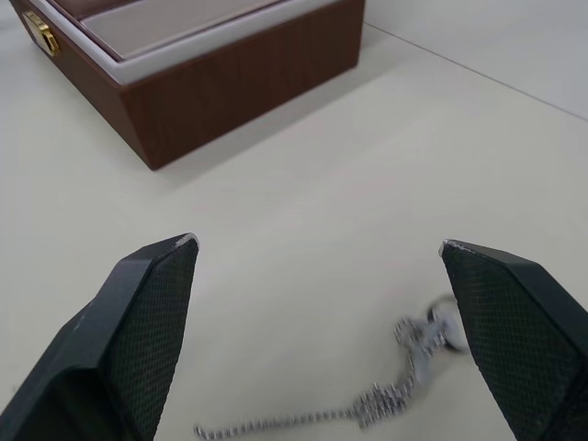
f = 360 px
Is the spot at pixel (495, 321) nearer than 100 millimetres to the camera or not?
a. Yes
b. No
a
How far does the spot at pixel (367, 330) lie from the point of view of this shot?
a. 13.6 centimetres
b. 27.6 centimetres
a
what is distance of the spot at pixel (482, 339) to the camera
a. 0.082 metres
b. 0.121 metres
a
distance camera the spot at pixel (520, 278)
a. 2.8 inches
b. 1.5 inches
a
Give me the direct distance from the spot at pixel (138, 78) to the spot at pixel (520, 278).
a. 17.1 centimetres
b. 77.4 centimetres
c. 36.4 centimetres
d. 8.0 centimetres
a
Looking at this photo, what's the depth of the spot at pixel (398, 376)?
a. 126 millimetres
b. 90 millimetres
a
